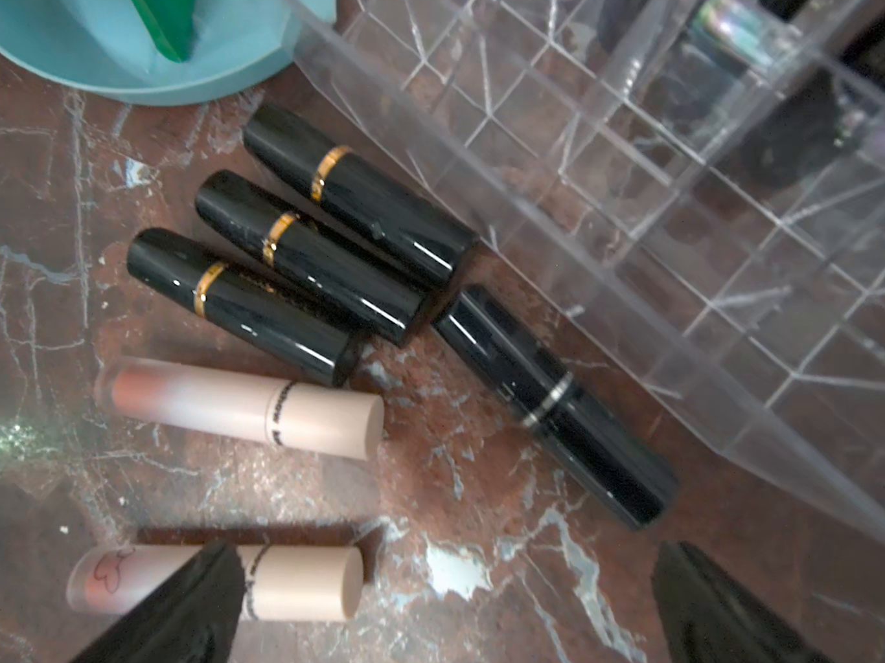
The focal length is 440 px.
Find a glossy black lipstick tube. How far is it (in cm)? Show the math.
Position in the image: (613, 464)
Endpoints: (535, 430), (578, 385)
Span in pixels = sqrt((578 - 535)**2 + (430 - 385)**2) = 62 px
Real span ~ 1.6 cm
Depth = focal length * real span / span in pixels = 440 * 1.6 / 62 = 11.4 cm
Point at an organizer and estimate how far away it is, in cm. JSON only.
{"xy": [847, 318], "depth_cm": 12.4}
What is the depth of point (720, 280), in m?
0.129
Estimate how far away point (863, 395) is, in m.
0.123
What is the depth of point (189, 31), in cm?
15.9
